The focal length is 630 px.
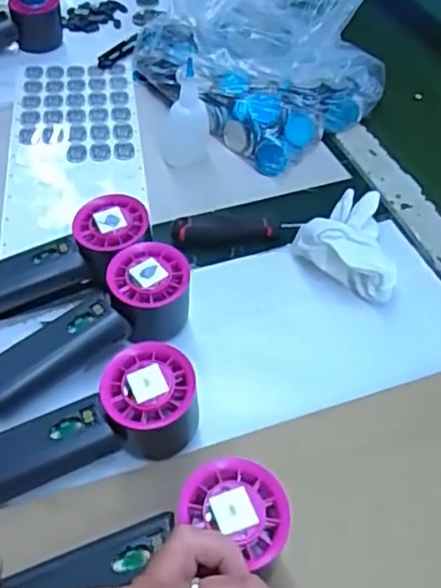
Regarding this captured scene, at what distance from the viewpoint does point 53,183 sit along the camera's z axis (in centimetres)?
55.1

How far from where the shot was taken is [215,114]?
1.983 feet

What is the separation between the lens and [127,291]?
42.6 centimetres

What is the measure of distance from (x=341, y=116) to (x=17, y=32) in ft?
1.239

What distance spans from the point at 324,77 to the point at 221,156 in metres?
0.131

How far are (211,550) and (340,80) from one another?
1.561ft

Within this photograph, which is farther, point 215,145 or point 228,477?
point 215,145

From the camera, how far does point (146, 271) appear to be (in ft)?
1.422

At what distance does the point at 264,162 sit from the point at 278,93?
0.240 ft

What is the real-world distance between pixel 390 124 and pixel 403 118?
0.053ft

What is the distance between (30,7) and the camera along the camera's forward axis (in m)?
0.668

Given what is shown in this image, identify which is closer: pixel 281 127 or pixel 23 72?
pixel 281 127

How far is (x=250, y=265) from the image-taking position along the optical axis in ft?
1.697

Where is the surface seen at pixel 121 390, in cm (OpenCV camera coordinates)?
(-6.0, 5.7, 38.2)

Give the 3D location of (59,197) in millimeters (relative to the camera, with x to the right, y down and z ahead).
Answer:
(-142, -85, 545)

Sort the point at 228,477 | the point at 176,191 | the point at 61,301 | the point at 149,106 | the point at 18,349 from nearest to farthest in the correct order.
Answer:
the point at 228,477, the point at 18,349, the point at 61,301, the point at 176,191, the point at 149,106

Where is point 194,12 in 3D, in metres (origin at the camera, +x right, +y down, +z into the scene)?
(-0.028, -0.302, 0.651)

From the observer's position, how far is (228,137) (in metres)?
0.607

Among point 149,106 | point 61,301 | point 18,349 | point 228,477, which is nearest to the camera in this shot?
point 228,477

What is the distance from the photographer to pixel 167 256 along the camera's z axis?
444 mm

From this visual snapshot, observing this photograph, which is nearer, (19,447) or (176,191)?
(19,447)

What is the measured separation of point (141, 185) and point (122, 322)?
18.9 cm

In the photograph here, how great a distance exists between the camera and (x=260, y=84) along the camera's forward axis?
606mm
